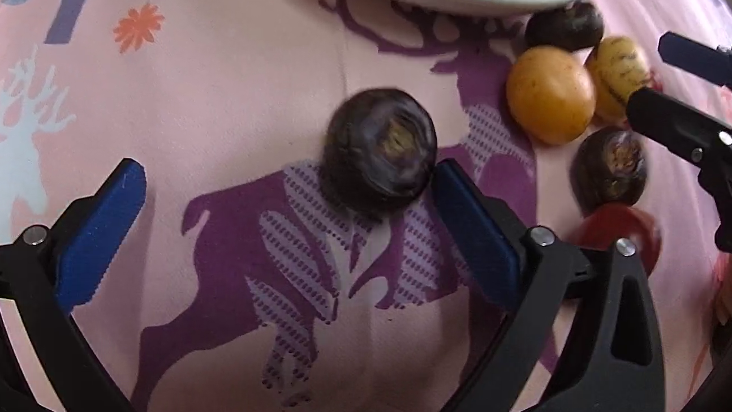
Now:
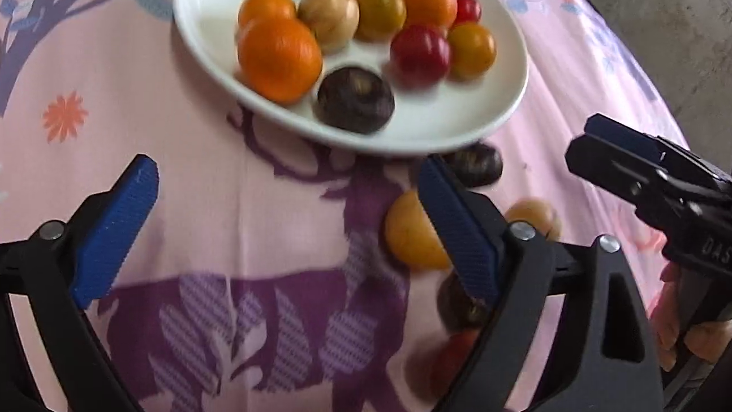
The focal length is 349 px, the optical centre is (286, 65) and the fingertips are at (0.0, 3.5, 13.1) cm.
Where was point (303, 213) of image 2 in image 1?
[415, 87]
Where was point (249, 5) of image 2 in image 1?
out of view
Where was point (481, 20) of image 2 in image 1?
out of view
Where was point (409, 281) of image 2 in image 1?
[535, 159]
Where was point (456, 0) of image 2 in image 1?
out of view
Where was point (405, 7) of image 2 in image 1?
out of view
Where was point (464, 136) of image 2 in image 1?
out of view
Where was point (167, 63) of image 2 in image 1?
out of view
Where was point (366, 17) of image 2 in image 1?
out of view
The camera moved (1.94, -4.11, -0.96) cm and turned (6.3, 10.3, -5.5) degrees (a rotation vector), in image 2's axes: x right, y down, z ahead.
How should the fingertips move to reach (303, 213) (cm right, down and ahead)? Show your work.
Match in image 1: (415, 87)
Lens distortion: too large to triangulate
Depth ≈ 15.5 cm
Right of the camera ≈ 0.8 cm
Down from the camera ≈ 7.0 cm
From the fingertips = (right, down, depth) − fingertips = (0.8, 7.0, 15.5) − (0.0, 3.5, 13.1) = (0.8, 3.5, 2.4) cm
Would the fingertips close on that exact spot? no
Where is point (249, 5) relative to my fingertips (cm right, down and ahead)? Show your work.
Match in image 1: out of view, so can't triangulate
Depth ≈ 20.1 cm
Right of the camera = (x − centre x) × depth / focal length = (249 − 286) × 20.1 / 349 = -2.1 cm
Down from the camera = (y − centre y) × depth / focal length = (5 − 65) × 20.1 / 349 = -3.5 cm
From the fingertips = (right, down, depth) − fingertips = (-2.1, -3.5, 20.1) − (0.0, 3.5, 13.1) = (-2.1, -7.0, 7.0) cm
Would the fingertips close on that exact spot? no
